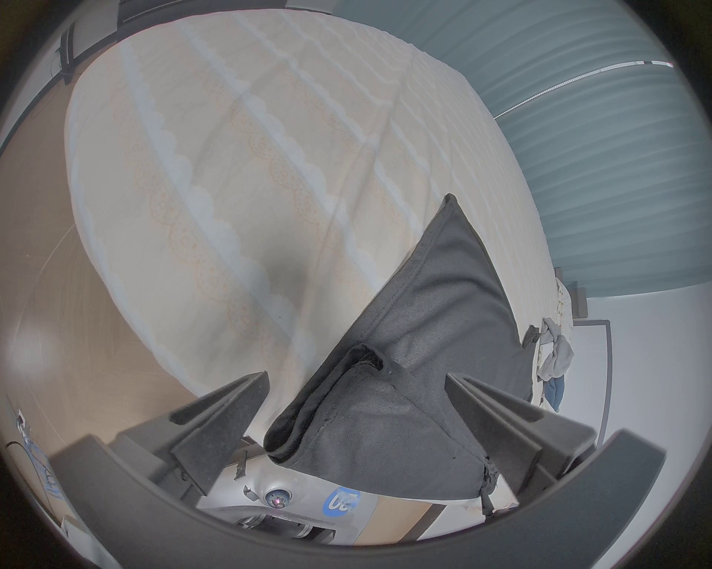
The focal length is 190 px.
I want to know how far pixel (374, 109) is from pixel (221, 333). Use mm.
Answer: 266 mm
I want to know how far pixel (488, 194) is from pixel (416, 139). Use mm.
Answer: 221 mm
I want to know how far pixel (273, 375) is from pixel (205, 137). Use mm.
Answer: 163 mm
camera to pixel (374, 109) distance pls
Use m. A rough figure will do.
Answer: 0.18 m
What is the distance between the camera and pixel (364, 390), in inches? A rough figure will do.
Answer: 5 in
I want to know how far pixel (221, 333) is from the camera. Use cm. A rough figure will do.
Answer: 9 cm
